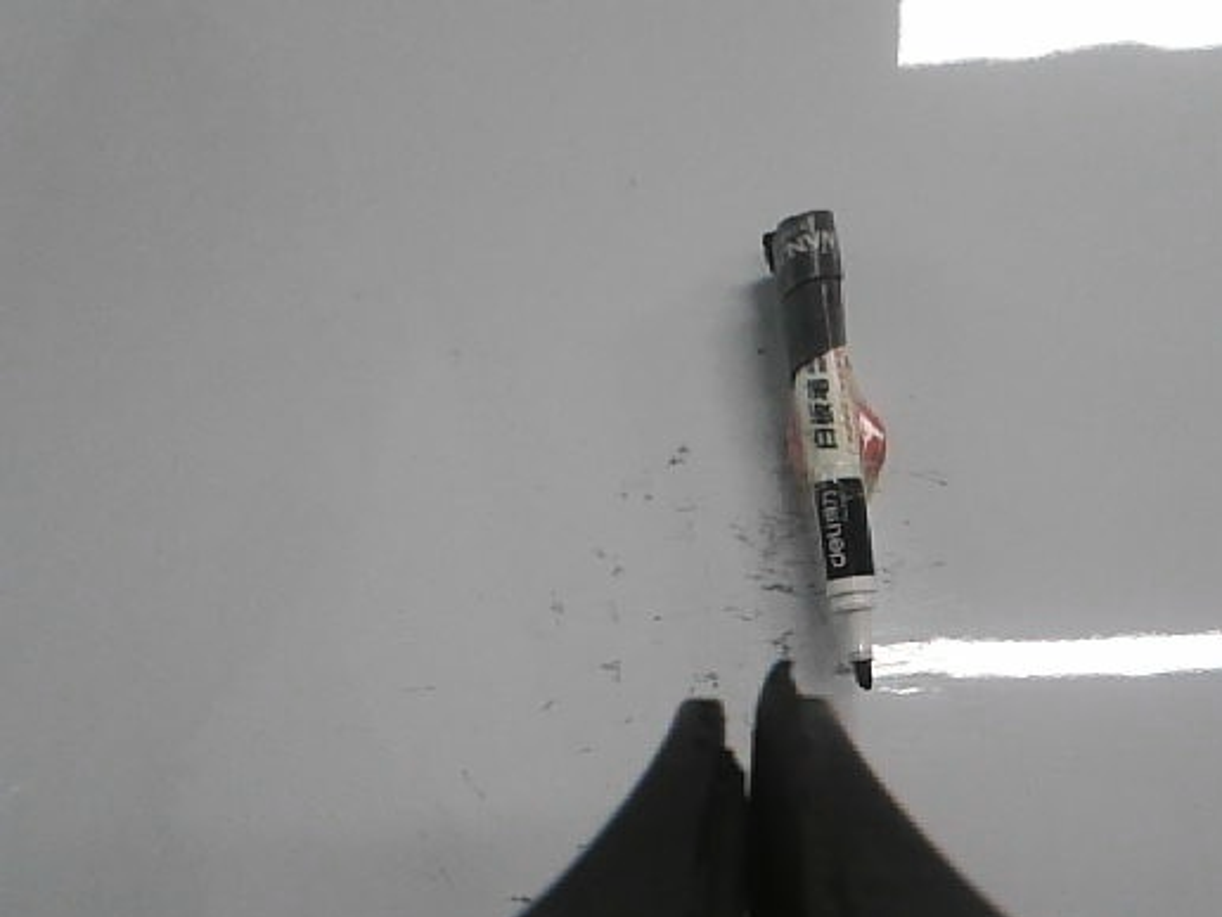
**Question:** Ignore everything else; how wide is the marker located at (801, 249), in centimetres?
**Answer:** 1.6 cm.

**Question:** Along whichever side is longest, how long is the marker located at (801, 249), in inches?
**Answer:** 5.2 in.

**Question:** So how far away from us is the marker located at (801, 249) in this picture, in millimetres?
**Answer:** 334 mm.

